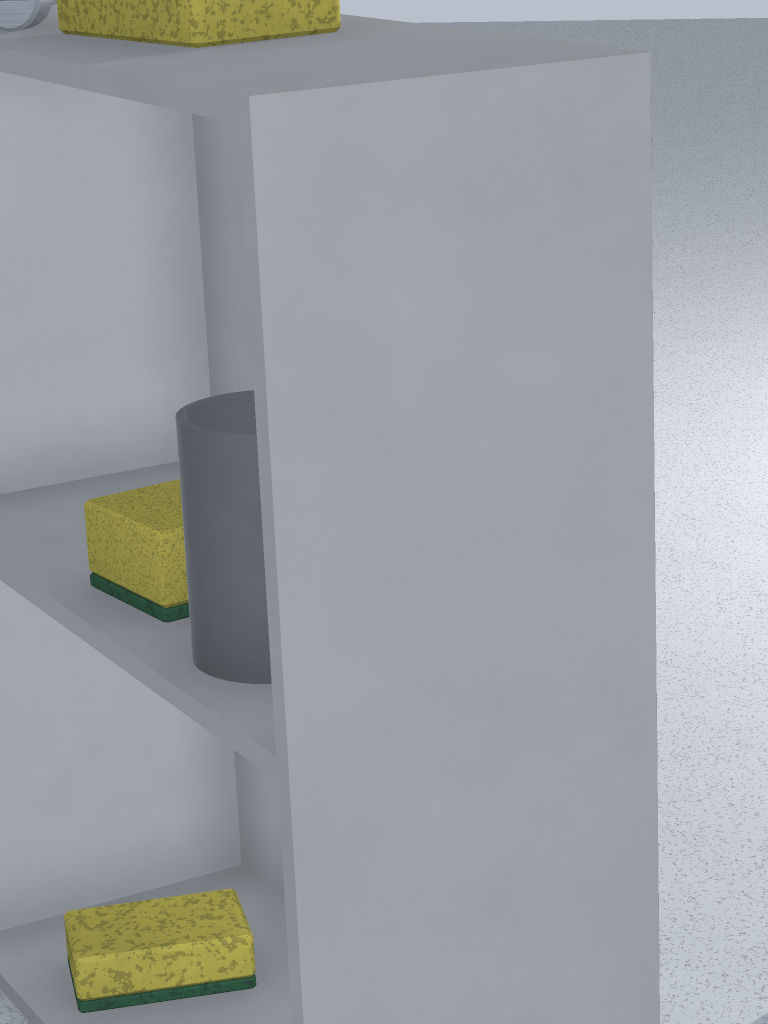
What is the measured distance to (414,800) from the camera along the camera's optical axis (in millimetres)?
863

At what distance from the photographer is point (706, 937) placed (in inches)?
47.82

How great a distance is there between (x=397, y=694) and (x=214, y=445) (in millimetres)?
120

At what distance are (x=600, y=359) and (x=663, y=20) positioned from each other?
508.1 cm

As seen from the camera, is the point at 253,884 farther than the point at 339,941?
Yes

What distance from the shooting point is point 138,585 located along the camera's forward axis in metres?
0.994

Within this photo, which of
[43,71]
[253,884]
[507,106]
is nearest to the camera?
[507,106]

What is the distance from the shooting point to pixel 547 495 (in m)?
0.860

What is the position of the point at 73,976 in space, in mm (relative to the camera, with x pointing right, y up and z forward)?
(-151, -226, 1159)

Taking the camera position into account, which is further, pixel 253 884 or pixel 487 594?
pixel 253 884

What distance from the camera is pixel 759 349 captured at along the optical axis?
8.021 ft

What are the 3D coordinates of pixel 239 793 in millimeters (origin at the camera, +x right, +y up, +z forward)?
(-78, -152, 1283)

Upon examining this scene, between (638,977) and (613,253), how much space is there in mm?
290

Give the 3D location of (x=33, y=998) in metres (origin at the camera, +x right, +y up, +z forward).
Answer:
(-0.171, -0.238, 1.163)

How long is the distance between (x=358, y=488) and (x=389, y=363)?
4.4 cm

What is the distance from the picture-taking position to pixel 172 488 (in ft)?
3.390

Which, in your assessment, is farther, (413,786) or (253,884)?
(253,884)

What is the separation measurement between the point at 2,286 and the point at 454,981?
0.440m

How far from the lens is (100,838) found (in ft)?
4.105

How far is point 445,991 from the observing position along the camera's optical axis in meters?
0.890

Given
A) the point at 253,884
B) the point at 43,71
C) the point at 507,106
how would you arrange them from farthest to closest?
the point at 253,884, the point at 43,71, the point at 507,106

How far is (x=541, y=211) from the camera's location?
0.830 metres

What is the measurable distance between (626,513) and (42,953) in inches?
18.78
